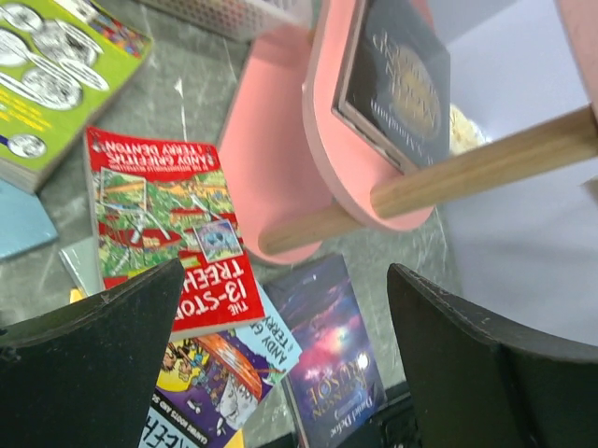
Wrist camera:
> What forward distance along the gripper's pointing direction separates the fingertips from the purple book at column 334, row 389 in inches? Just the number.
2.0
> The wooden post at column 565, row 140: nearer than 3 in to the end effector's fingertips? True or false?
False
> In this image, is the lime-green book at column 69, row 56 less than 6 in from the tips of the fingers? True or false?
False
> How far left or right should I steer the arm to line up with the purple book at column 334, row 389 in inches? Just the number. Positive means right.
2.0
